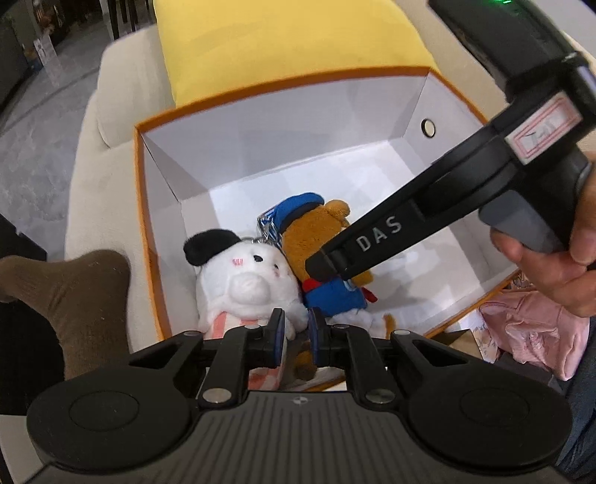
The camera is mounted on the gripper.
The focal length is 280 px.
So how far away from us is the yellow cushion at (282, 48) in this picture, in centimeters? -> Maybe 26.3 centimeters.
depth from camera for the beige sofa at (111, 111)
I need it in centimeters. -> The camera is 31.5 centimeters from the beige sofa at (111, 111).
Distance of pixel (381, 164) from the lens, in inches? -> Roughly 11.3 inches from the viewpoint.
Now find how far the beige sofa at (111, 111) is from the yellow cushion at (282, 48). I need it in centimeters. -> The distance is about 28.3 centimeters.
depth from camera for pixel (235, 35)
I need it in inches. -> Depth: 9.2 inches.
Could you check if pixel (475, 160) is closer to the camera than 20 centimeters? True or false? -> true
